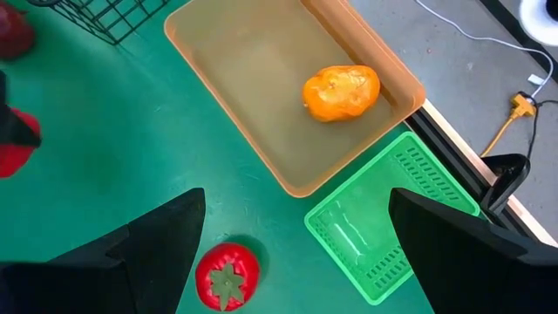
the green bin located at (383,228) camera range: 343 mm.
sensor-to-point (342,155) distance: 358 mm.
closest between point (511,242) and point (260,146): Point (511,242).
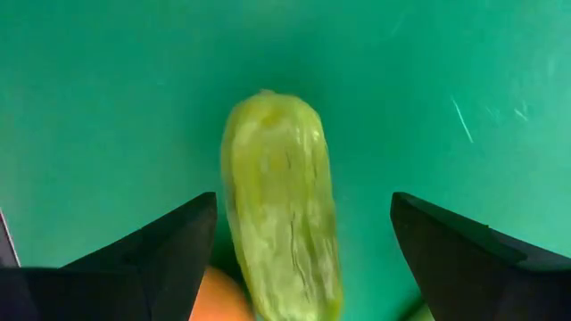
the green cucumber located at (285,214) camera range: 108 mm.
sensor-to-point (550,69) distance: 126 mm.
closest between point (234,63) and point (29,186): Point (234,63).
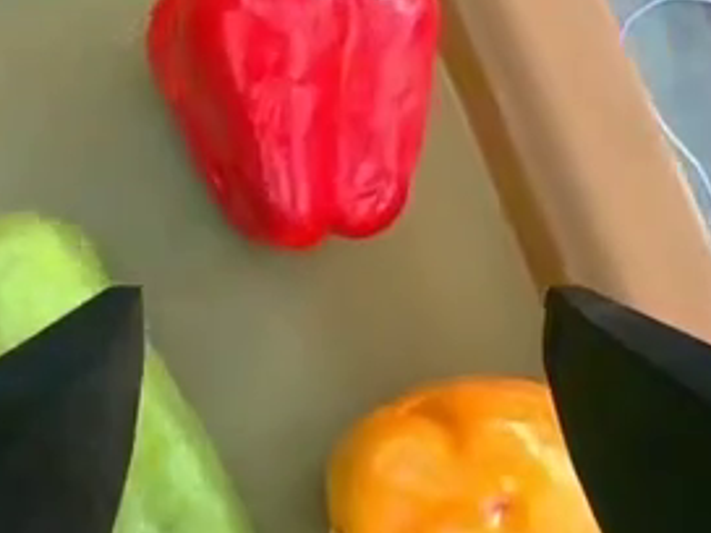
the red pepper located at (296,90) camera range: 188 mm.
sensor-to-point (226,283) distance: 234 mm.
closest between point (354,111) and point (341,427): Point (354,111).
